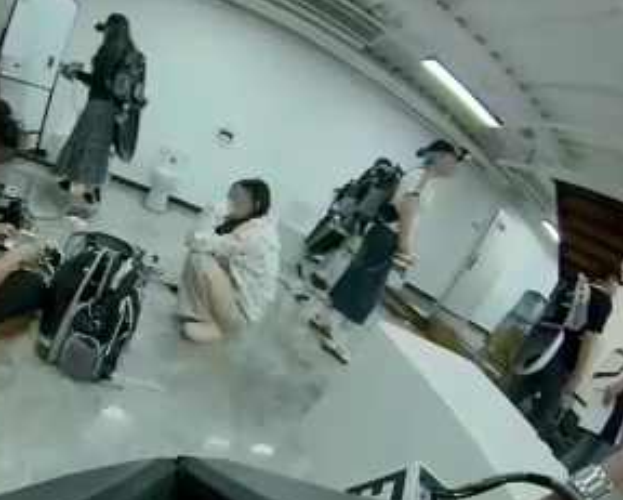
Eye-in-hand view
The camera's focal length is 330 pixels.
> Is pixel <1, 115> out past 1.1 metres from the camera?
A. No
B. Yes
A
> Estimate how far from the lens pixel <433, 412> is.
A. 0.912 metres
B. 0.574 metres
A
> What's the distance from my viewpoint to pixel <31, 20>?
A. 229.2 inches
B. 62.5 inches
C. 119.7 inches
B
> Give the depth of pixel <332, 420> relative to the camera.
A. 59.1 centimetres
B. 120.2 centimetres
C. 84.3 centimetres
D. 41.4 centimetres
B
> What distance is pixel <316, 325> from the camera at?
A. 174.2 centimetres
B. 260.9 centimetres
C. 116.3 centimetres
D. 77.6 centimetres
B
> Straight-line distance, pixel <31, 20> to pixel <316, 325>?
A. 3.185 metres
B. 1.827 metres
A
